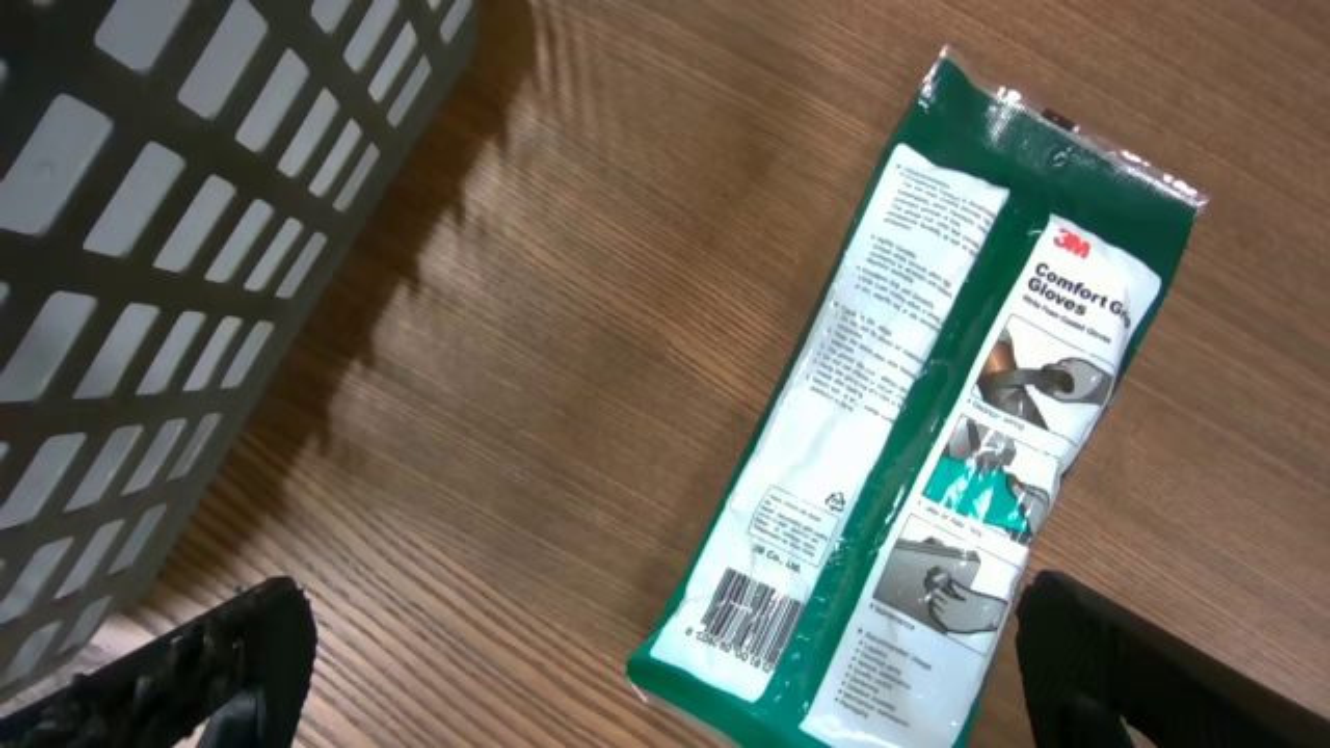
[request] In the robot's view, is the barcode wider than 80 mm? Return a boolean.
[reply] false
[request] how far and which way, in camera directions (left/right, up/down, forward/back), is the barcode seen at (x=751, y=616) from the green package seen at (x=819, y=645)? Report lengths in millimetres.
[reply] 28 mm to the left, 13 mm up and 2 mm back
